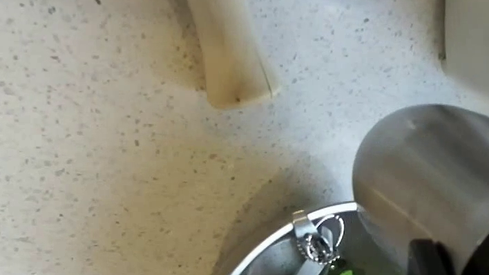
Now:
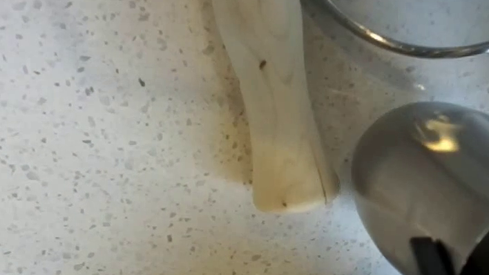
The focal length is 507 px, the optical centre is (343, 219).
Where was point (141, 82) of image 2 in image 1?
[97, 0]
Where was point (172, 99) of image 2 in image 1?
[126, 16]
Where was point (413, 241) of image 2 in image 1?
on the gripper
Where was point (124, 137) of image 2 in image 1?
[87, 52]
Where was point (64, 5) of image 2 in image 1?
out of view
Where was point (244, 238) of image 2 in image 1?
[201, 140]
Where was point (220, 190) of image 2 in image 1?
[176, 97]
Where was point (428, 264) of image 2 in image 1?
on the gripper
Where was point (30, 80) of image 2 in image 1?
out of view
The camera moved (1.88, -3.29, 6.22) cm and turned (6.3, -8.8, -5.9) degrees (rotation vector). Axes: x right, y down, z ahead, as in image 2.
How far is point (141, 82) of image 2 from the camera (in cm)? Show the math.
In image 1: (97, 0)
Lens distortion: small
Corrected for the turn = (97, 0) rotated by (-6.3, 8.8, 5.9) degrees = (213, 56)
Shift in x = 213 - 141 = 72 px
Pixels from centre = 213 - 343 = -130 px
Depth = (focal length * move right - pixels from centre * move ahead) / shift = (507 * 1.88 - (-130) * 6.22) / 72 = (953.16 - (-808.6)) / 72 = 1761.76 / 72 = 24.5 cm
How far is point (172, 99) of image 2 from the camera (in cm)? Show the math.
In image 1: (126, 16)
Lens distortion: small
Corrected for the turn = (126, 16) rotated by (-6.3, 8.8, 5.9) degrees = (236, 71)
Shift in x = 236 - 172 = 64 px
Pixels from centre = 236 - 343 = -107 px
Depth = (focal length * move right - pixels from centre * move ahead) / shift = (507 * 1.88 - (-107) * 6.22) / 64 = (953.16 - (-665.54)) / 64 = 1618.7 / 64 = 25.3 cm
